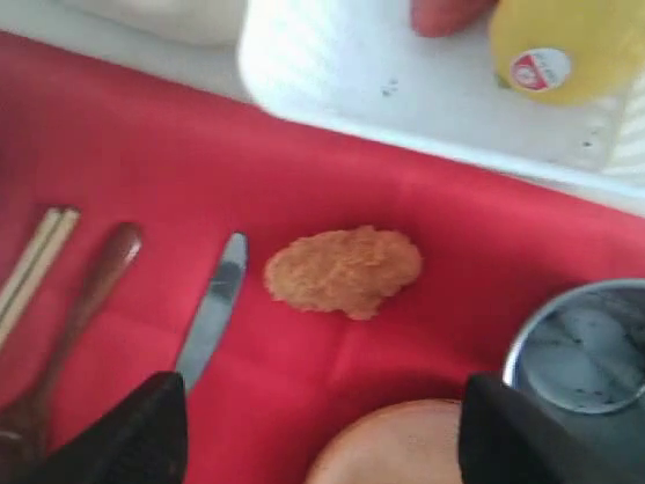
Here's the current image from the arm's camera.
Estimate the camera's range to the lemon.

20.0cm.

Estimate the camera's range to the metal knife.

29.3cm.

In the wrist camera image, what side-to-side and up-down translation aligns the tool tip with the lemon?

8.3cm right, 7.0cm up.

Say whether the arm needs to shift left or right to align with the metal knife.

Left.

